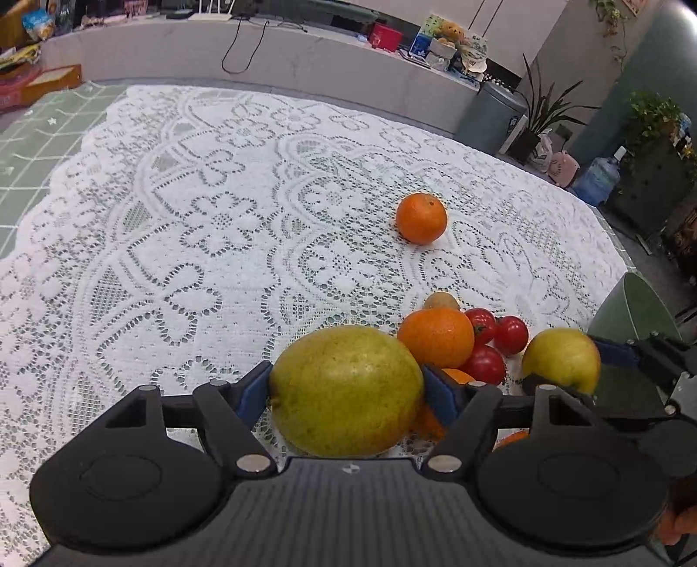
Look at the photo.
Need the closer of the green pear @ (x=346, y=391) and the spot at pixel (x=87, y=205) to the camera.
The green pear @ (x=346, y=391)
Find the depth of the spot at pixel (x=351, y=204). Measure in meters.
0.281 m
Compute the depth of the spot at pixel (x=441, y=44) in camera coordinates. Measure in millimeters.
1294 mm
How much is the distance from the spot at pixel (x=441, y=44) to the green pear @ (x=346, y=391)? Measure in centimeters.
184.1 cm
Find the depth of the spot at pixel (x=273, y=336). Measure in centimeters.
18.7 cm
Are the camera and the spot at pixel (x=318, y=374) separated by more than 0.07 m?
Yes
